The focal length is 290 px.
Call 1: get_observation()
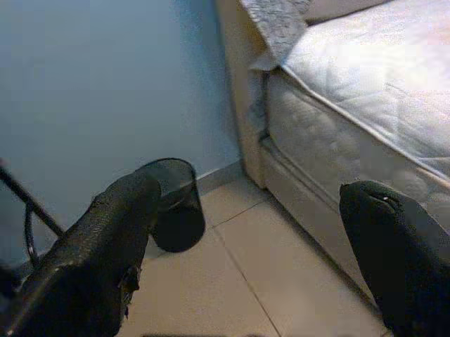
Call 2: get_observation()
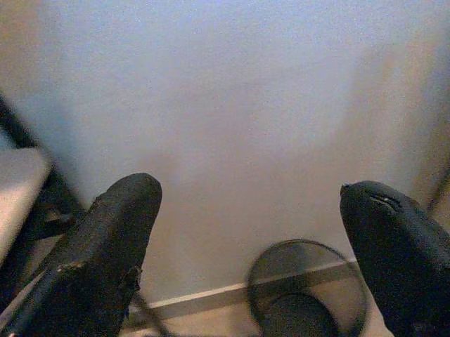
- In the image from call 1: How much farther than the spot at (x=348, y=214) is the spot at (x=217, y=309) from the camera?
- 765mm.
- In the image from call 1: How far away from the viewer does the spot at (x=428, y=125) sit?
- 461mm.
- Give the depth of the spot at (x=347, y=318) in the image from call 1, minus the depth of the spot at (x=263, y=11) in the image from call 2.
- 409mm.
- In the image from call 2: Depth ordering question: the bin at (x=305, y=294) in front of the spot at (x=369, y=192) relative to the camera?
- No.
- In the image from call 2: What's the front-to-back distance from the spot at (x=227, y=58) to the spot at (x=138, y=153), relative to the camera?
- 70mm.
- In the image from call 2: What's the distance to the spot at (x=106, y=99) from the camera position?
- 422mm.
